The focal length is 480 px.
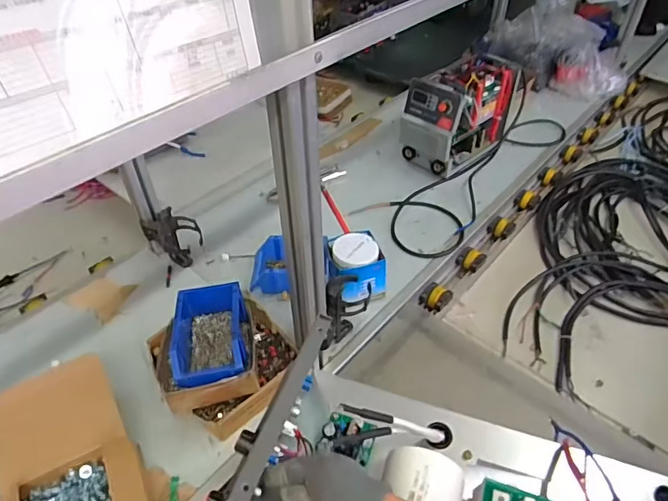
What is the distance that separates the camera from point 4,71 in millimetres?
304

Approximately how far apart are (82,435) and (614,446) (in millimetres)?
808

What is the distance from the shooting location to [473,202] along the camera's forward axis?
3.878 ft

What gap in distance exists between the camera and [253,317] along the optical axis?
87.3 cm

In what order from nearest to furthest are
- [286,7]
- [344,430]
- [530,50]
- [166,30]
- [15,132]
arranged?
[15,132], [166,30], [286,7], [344,430], [530,50]

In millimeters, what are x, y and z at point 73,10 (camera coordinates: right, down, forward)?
(-168, -155, 319)

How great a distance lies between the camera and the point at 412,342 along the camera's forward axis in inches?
34.51

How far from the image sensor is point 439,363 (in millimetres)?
850

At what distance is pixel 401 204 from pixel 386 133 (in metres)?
0.408

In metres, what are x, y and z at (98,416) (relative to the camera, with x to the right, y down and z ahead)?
(-0.351, 0.247, 0.735)

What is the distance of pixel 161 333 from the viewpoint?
32.39 inches

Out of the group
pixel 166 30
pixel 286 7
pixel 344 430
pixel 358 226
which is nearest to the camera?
pixel 166 30

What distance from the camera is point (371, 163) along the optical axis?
129.6cm

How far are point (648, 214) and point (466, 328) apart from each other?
0.695 metres

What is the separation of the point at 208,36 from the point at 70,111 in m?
0.120

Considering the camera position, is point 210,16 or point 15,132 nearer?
point 15,132

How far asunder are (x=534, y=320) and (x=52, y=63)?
3.170 ft

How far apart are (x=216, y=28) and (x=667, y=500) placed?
0.617m

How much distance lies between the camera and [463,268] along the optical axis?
1.090 meters

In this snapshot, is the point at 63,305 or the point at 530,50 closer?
the point at 63,305

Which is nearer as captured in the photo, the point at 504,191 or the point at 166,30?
the point at 166,30

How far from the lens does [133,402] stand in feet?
2.640

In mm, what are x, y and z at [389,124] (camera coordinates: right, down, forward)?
(173, -392, 1483)
